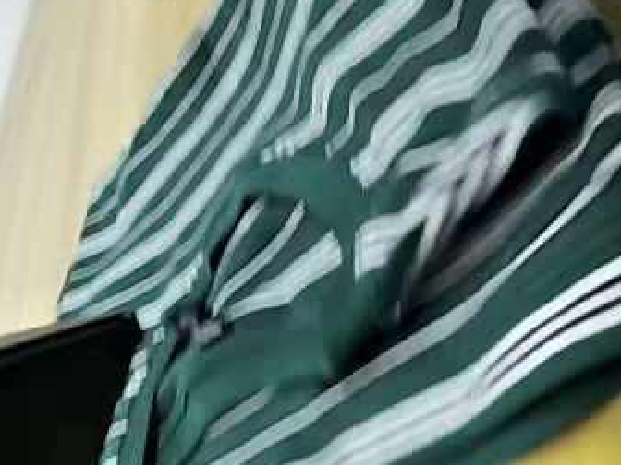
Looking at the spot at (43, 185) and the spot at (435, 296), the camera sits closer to the spot at (435, 296).
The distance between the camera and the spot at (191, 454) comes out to 19.4cm.
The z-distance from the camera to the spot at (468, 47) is 15.2cm.
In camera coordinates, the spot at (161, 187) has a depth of 31.6cm.
